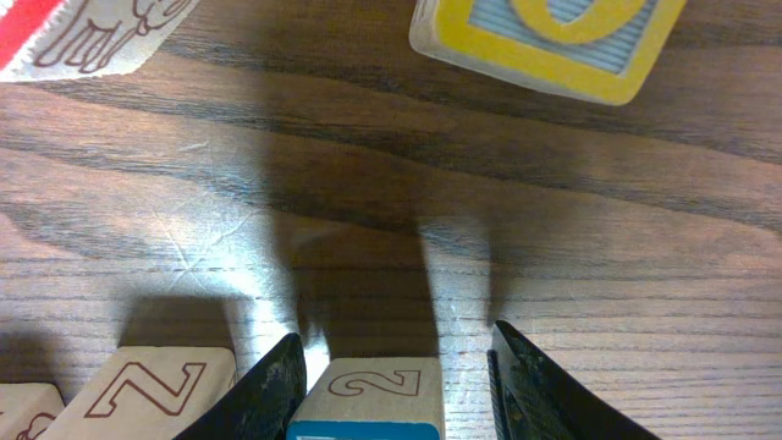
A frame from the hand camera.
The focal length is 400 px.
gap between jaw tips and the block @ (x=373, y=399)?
1.4 cm
